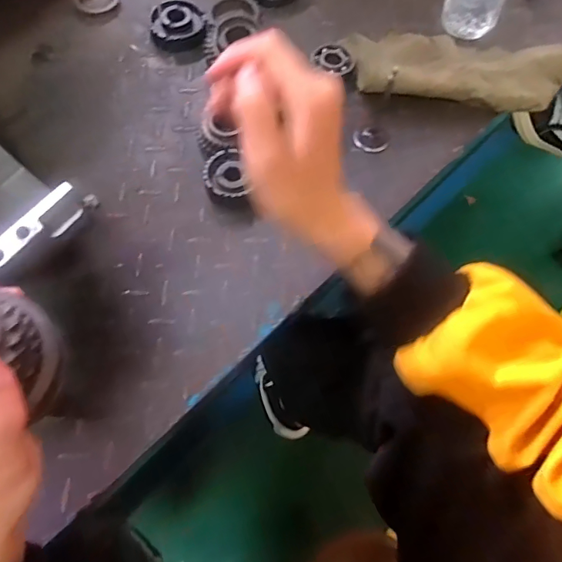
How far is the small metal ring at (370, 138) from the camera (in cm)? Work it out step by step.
Edge pixels: (352, 140), (388, 140)
Actual size ≈ 3.8 cm
Size in the image = 388 - 352 = 36 px
Focal length ≈ 460 px
Distance from the camera = focal length × actual size / size in the image = 460 × 3.8 / 36 = 48.6 cm
